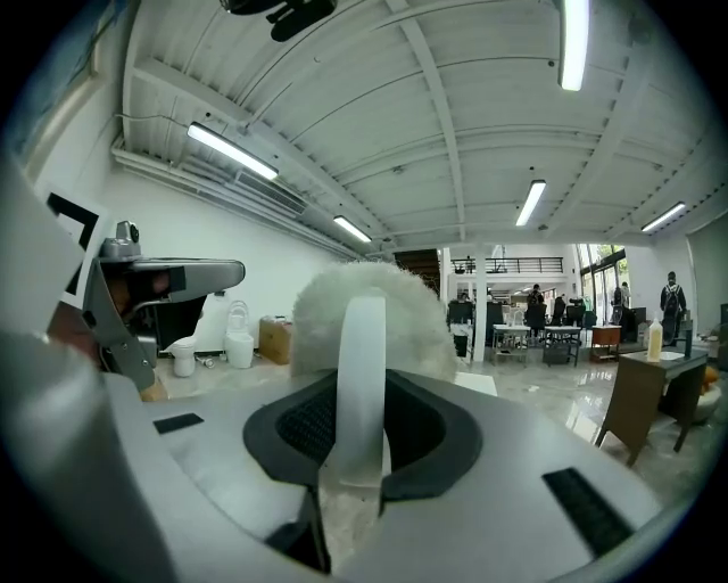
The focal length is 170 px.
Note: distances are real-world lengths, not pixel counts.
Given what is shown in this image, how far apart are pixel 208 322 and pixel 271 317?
3.856 ft

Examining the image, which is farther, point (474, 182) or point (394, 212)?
point (394, 212)

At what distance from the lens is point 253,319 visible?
2890mm

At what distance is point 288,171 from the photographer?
2138 mm

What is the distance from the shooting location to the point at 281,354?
8.212 ft

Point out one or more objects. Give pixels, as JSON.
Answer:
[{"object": "handle", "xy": [362, 376]}]

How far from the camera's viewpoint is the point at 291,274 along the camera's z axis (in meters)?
3.673

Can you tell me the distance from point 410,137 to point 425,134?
0.177 meters

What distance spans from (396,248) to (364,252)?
1.066m

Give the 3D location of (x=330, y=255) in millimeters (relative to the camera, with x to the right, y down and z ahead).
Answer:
(-975, -781, 4719)

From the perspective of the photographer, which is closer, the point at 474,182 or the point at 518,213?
the point at 474,182

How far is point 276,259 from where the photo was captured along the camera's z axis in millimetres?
3350

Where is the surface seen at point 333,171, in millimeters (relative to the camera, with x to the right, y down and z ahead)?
(-447, -1602, 2174)

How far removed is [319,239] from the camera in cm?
383.0

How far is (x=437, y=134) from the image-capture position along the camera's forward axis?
142.1 centimetres

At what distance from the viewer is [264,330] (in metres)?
2.857

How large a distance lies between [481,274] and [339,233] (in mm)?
3632

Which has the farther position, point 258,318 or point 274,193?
point 258,318
